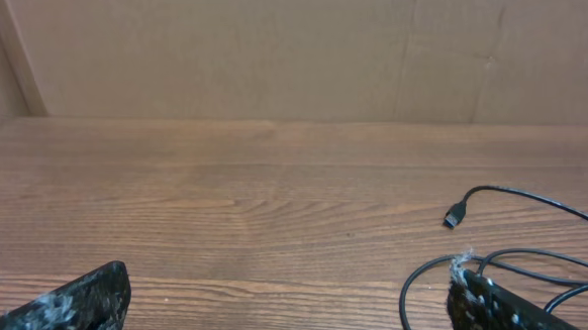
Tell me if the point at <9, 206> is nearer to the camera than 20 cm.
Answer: No
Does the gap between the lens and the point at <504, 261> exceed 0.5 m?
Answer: No
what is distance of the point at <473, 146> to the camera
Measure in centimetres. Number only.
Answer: 52.9
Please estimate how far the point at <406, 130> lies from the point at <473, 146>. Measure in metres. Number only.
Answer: 0.110
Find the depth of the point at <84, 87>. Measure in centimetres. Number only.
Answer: 61.2
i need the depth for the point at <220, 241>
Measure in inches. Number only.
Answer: 13.5
